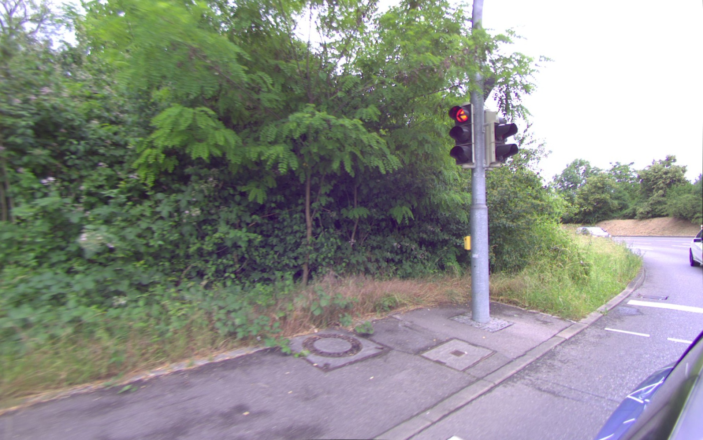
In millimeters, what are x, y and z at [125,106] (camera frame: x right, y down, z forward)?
(-3131, -1479, 5133)

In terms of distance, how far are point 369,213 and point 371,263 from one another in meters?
0.89

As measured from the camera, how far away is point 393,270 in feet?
23.2

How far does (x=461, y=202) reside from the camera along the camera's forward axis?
685 centimetres

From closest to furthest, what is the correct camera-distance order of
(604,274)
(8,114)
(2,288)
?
(2,288), (8,114), (604,274)

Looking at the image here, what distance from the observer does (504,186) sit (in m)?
6.99

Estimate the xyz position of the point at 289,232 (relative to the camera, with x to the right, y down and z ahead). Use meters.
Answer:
(-0.95, 0.27, 6.02)

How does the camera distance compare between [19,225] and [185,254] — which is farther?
[185,254]

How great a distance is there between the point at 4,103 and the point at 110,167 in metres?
1.22

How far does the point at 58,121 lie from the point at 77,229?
1.40m

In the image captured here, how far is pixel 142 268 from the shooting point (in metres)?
4.45

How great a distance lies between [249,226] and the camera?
5854 millimetres

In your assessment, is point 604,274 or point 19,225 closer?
point 19,225

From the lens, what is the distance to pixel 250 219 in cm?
583

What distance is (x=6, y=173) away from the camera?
4134 millimetres

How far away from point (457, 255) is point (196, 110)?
5647 millimetres

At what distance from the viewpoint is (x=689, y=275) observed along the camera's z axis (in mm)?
10394

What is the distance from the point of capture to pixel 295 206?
19.4ft

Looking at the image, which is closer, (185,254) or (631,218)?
(185,254)

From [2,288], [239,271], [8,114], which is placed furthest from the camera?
[239,271]

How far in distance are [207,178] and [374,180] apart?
2.84 metres

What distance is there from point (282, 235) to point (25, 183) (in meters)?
3.27

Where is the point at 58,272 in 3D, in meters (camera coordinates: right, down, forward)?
(-3.38, 0.64, 4.27)
